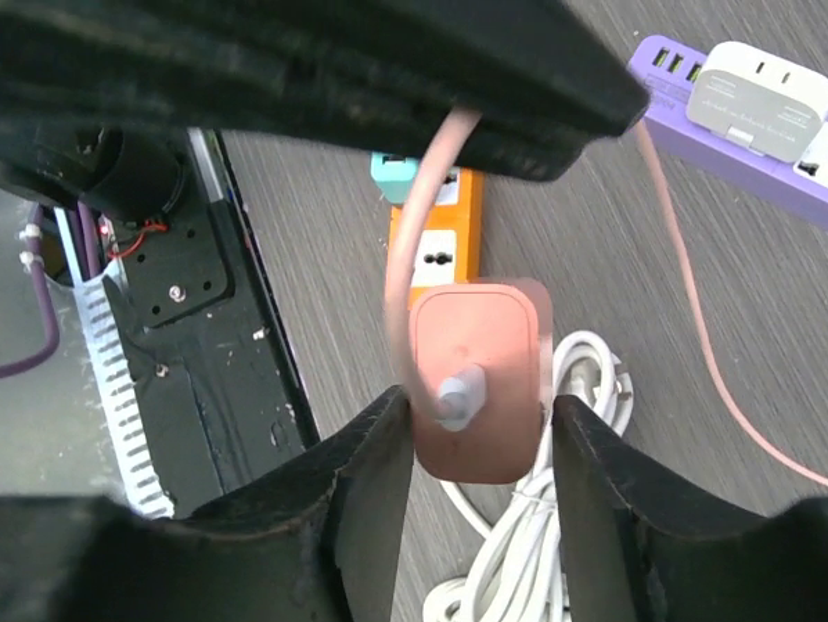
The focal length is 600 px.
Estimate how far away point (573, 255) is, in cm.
36.9
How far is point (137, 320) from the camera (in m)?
0.41
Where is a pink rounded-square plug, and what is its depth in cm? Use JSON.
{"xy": [499, 347], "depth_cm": 12.2}
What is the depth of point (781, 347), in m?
0.34
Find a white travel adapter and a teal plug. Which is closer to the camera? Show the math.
White travel adapter: pixel (762, 90), depth ≈ 28.1 cm
Teal plug: pixel (391, 172), depth ≈ 31.4 cm
Compare the depths: 28.1 < 31.4
Closer: white travel adapter
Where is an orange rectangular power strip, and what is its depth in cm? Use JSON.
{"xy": [436, 250], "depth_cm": 35.1}
